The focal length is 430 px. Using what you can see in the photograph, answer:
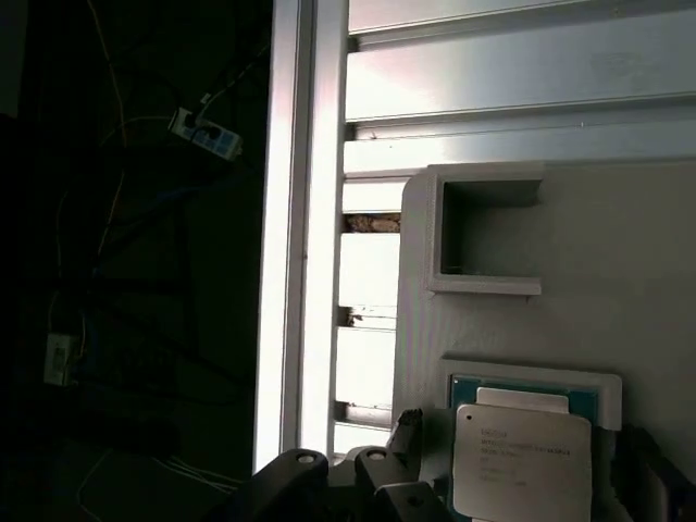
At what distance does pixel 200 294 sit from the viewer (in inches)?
43.66

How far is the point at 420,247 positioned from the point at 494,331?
38 mm

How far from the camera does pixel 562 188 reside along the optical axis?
136 mm

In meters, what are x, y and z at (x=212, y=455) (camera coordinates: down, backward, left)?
(0.463, -1.067, 0.332)

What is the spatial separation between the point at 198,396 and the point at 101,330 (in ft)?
1.221

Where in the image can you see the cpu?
[522, 462]

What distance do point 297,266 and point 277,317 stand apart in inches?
0.84

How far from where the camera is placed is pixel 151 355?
1.146 m

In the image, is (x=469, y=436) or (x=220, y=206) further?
(x=220, y=206)

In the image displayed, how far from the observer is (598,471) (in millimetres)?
149

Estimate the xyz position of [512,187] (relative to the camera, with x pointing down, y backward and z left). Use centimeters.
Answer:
(-2.4, -12.8, -5.0)

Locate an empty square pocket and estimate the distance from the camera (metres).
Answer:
[489,234], 0.144 metres

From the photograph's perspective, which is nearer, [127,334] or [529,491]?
[529,491]

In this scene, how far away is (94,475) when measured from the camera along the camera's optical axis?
119.2cm

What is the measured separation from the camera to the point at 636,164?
0.133 m

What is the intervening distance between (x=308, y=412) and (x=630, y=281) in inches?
4.66

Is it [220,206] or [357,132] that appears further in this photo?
[220,206]

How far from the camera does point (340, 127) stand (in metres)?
0.173

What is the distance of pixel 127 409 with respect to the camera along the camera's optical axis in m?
1.163
